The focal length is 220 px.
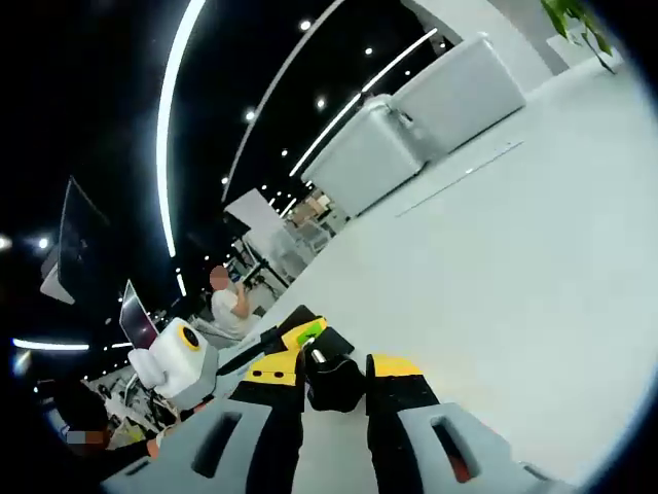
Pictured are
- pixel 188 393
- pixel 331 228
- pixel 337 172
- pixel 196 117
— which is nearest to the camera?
pixel 188 393

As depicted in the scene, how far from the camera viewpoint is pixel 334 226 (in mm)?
3402

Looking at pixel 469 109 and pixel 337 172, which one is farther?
pixel 337 172

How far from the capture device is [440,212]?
11.11 inches

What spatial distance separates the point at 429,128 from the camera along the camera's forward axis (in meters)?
0.54

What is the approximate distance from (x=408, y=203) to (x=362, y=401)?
0.41 meters

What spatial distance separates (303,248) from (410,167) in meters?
3.14

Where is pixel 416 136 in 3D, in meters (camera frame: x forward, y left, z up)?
(0.663, -0.273, 0.393)

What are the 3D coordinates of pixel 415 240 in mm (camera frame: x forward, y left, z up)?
(272, -100, 10)

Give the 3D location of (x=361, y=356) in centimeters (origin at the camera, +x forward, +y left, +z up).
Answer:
(16.4, -1.8, -8.9)

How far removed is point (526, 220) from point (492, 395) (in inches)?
5.42

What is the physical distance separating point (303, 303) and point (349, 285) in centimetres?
14.0

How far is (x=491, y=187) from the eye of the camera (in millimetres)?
213

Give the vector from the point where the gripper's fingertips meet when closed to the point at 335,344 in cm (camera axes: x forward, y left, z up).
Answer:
(2.9, 1.4, -1.8)

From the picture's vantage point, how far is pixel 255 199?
4.66 m

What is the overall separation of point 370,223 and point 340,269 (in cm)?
19.2

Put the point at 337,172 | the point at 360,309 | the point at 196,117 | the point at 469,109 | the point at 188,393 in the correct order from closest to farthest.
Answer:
the point at 188,393
the point at 360,309
the point at 469,109
the point at 337,172
the point at 196,117

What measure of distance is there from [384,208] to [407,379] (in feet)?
1.85

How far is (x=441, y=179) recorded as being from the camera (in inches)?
15.95

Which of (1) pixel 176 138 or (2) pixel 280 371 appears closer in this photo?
(2) pixel 280 371

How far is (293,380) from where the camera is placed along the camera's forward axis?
76mm

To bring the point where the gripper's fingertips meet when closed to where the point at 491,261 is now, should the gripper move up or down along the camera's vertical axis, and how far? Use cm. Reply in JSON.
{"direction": "up", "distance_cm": 4.5}

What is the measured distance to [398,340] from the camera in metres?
0.15

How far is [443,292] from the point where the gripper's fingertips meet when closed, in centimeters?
7.8

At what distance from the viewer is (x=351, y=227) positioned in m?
0.76

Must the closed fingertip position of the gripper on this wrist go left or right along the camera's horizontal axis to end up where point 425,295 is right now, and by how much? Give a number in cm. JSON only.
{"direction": "right", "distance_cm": 6.0}

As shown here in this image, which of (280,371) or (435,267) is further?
(435,267)
